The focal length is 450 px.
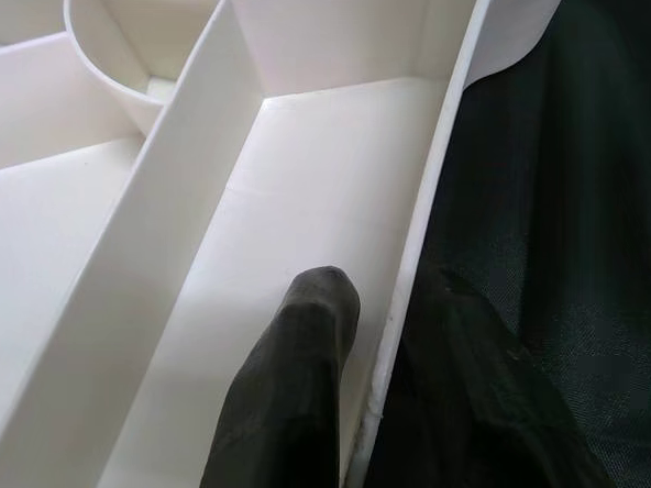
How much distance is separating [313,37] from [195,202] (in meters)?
0.071

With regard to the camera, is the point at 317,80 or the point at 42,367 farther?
the point at 317,80

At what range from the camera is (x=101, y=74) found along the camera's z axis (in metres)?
0.147

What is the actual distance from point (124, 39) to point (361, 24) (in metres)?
0.086

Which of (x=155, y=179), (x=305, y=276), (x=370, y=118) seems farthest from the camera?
(x=370, y=118)

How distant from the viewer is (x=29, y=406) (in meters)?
0.094

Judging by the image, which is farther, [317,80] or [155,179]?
[317,80]

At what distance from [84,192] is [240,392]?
0.482 feet

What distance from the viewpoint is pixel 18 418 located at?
9.2 cm

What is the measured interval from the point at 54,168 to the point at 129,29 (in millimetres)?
68

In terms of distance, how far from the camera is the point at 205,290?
0.458ft

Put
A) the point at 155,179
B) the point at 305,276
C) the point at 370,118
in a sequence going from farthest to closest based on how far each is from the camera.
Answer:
the point at 370,118
the point at 155,179
the point at 305,276

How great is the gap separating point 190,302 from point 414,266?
0.088 m

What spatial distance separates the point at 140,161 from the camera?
0.114 metres

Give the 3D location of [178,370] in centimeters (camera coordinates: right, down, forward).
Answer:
(-4.3, 3.7, 12.9)

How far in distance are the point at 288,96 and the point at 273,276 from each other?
8.0cm

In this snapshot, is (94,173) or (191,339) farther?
(94,173)

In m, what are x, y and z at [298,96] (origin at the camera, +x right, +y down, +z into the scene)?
(-0.010, -0.059, 0.176)

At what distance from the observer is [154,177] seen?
4.73 inches

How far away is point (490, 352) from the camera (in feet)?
0.204

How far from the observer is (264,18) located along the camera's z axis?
148mm

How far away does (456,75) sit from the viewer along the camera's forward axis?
0.280 ft

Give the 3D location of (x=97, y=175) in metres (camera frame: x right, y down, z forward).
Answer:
(-0.093, -0.028, 0.181)
